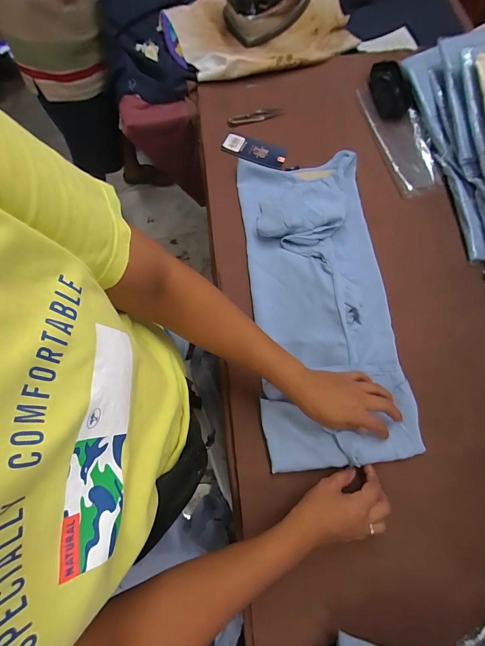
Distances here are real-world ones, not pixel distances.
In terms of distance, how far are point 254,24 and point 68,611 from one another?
104.0cm

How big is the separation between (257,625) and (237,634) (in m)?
0.402

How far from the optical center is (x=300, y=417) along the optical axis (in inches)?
16.28

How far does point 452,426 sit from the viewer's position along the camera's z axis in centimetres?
44.2

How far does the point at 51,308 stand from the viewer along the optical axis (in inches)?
6.42

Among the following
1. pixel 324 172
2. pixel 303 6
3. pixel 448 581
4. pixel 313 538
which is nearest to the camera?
pixel 313 538

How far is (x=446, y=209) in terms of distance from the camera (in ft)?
1.705

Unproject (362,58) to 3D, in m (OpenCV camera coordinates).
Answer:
(0.269, -0.593, 0.652)

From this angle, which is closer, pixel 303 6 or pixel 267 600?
pixel 267 600

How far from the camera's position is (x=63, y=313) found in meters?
0.168

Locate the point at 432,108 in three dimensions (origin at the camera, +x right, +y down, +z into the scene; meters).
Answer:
(0.352, -0.400, 0.541)

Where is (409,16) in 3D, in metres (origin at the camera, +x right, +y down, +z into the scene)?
(0.411, -0.757, 0.718)

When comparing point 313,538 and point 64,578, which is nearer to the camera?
point 64,578

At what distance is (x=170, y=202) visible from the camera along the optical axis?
160.4 centimetres

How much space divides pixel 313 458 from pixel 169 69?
79.5 cm

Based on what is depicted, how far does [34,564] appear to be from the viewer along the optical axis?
0.518 ft

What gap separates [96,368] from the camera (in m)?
0.187

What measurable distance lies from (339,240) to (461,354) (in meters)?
0.267

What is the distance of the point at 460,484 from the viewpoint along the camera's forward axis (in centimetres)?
41.6

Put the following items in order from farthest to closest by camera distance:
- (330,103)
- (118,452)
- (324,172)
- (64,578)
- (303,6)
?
(303,6)
(330,103)
(324,172)
(118,452)
(64,578)

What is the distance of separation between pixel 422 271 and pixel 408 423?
0.876 feet

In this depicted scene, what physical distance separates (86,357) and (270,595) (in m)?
0.400

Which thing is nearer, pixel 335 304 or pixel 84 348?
pixel 84 348
